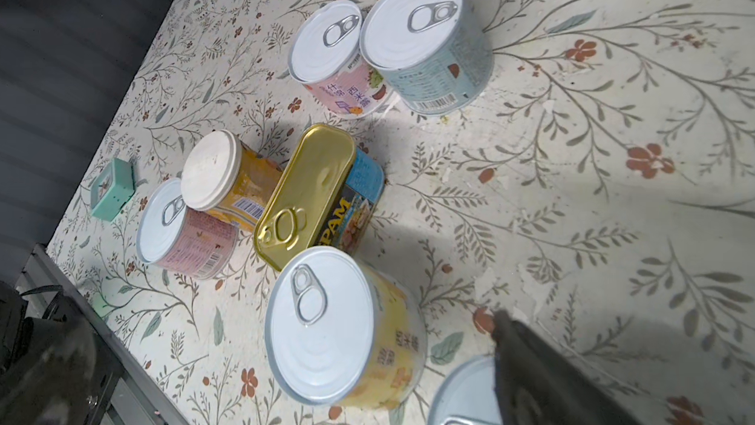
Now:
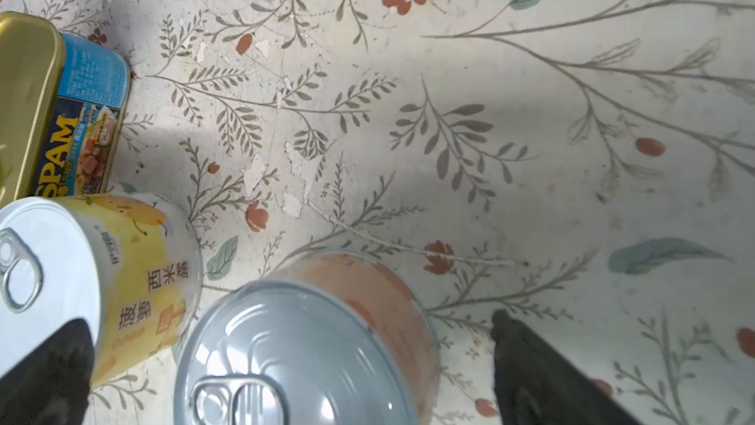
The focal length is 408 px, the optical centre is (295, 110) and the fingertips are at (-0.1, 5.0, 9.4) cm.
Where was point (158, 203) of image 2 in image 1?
[397, 283]
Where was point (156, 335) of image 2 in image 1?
[389, 388]
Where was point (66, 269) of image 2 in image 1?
[345, 304]
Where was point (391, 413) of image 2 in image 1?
out of view
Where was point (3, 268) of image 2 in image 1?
[298, 291]
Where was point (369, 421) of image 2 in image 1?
out of view
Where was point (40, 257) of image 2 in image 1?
[327, 291]
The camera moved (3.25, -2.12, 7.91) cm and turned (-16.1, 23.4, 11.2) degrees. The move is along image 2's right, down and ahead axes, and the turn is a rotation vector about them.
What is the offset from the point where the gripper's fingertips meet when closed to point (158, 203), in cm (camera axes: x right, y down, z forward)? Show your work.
Match in image 1: (397, 283)
Lens distortion: small
With the camera's turn undone = (397, 283) rotated by (16.1, -23.4, -11.2) degrees = (245, 151)
Shift in x = 245 − 158 = 87 px
Pixels from centre = 245 − 295 = -50 px
Depth = (focal length × move right − pixels from centre × move ahead) ÷ shift = (408 × 3.25 − (-50) × 7.91) ÷ 87 = (1326 − (-395.5)) ÷ 87 = 1721.5 ÷ 87 = 19.8 cm
Right of the camera ≈ -6.7 cm
Down from the camera ≈ 4.2 cm
Offset = (right, down, depth) − fingertips = (-6.7, 4.2, 19.8) − (-0.1, 5.0, 9.4) = (-6.6, -0.8, 10.4) cm
Between the fingers? no
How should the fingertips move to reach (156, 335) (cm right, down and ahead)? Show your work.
Match in image 1: (389, 388)
Lens distortion: small
With the camera's turn undone = (389, 388) rotated by (16.1, -23.4, -11.2) degrees = (253, 234)
Shift in y = 234 − 335 = -101 px
Pixels from centre = 234 − 110 = 124 px
Depth = (focal length × move down − pixels from centre × move ahead) ÷ shift = (408 × (-2.12) − 124 × 7.91) ÷ (-101) = (-864.96 − 980.84) ÷ (-101) = -1845.8 ÷ (-101) = 18.3 cm
Right of the camera ≈ -6.2 cm
Down from the camera ≈ 9.5 cm
Offset = (right, down, depth) − fingertips = (-6.2, 9.5, 18.3) − (-0.1, 5.0, 9.4) = (-6.1, 4.5, 8.9) cm
Between the fingers? no
